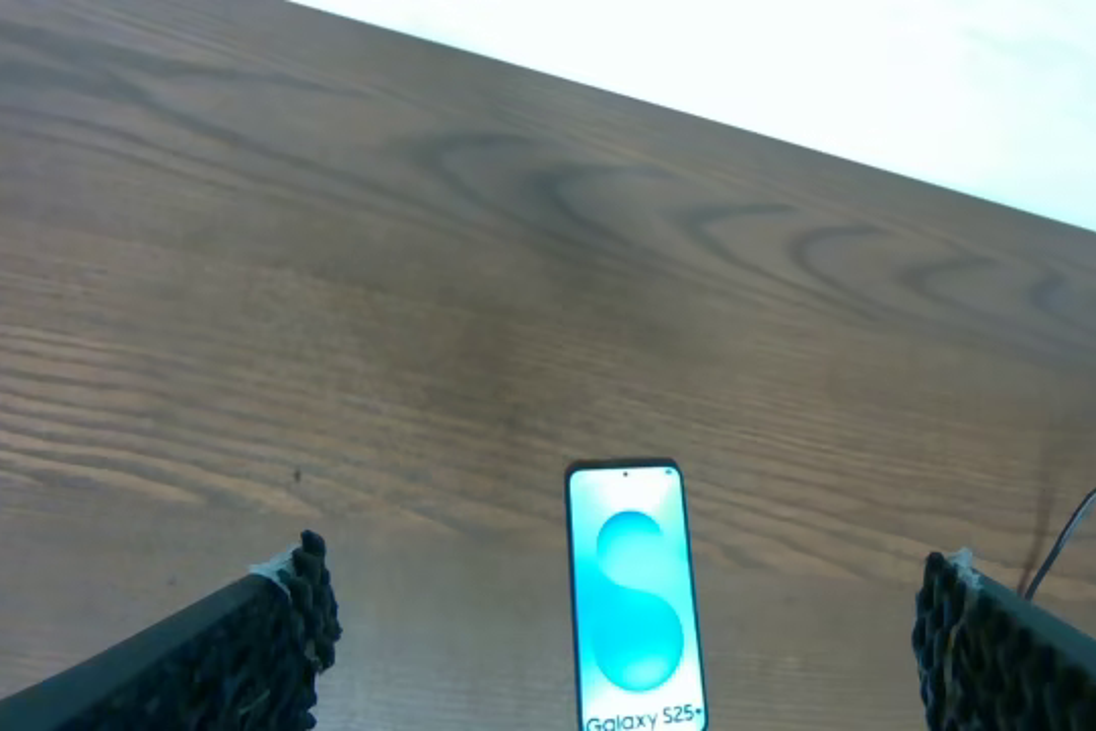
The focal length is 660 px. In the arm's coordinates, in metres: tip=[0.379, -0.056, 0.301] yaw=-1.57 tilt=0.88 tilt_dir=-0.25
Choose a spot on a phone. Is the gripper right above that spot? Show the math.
Phone: at (638, 656)
Going straight down, the gripper lands at: (467, 624)
Offset right in the image ≈ 0.098 m
Offset up in the image ≈ -0.016 m
Image right, in the arm's axes = (cos(yaw), sin(yaw)) = (cos(-1.57), sin(-1.57)) = (0.001, -1.000)
Image up, in the arm's axes = (-sin(yaw), cos(yaw)) = (1.000, 0.001)
Move = offset right * image right + offset up * image up = 0.098 * (0.001, -1.000) + (-0.016) * (1.000, 0.001) = (-0.016, -0.098) m
Goal = tip + move = (0.379, -0.056) + (-0.016, -0.098) = (0.363, -0.154) m
Distance to move = sqrt((-0.016)^2 + (-0.098)^2) = 0.099 m
Lined up (within 0.02 m)? 0.099 >= 0.02, so no
